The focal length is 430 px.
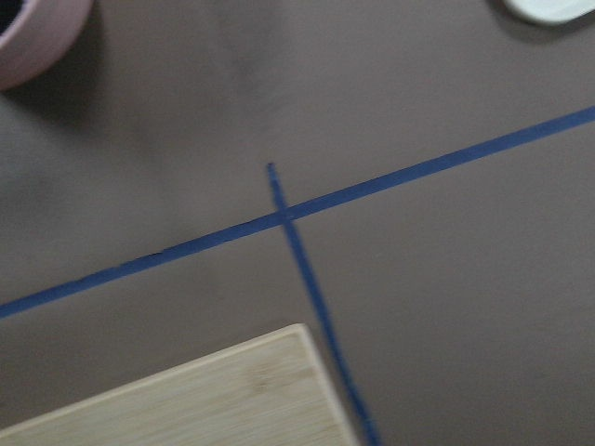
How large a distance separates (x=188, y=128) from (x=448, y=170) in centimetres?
19.3

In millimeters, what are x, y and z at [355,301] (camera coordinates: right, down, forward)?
(42, 56, 317)

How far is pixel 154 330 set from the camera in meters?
0.33

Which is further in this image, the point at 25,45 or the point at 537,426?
the point at 537,426

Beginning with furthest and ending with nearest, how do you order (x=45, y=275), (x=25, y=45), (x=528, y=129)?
1. (x=45, y=275)
2. (x=528, y=129)
3. (x=25, y=45)

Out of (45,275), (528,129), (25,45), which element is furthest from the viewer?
(45,275)

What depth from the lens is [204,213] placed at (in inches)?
12.65

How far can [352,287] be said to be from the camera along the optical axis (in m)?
0.32

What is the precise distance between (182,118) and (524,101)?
24.8cm

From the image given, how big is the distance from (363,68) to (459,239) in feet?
0.47

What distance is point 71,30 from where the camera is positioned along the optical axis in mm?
287

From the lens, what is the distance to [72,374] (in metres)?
0.33

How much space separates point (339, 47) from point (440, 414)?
277 mm

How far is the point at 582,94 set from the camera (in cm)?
30.5

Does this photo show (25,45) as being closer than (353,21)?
Yes

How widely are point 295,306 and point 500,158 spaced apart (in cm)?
18.2

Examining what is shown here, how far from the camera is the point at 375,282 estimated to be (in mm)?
316

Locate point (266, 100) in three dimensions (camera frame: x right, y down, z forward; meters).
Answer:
(-0.023, -0.092, 0.317)

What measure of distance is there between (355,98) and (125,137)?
173 mm

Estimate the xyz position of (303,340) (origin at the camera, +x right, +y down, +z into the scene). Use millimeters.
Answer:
(4, 82, 307)

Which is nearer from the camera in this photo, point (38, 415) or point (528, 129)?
point (528, 129)

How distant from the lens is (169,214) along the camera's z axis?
12.71 inches

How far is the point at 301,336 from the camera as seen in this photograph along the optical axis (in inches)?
12.09
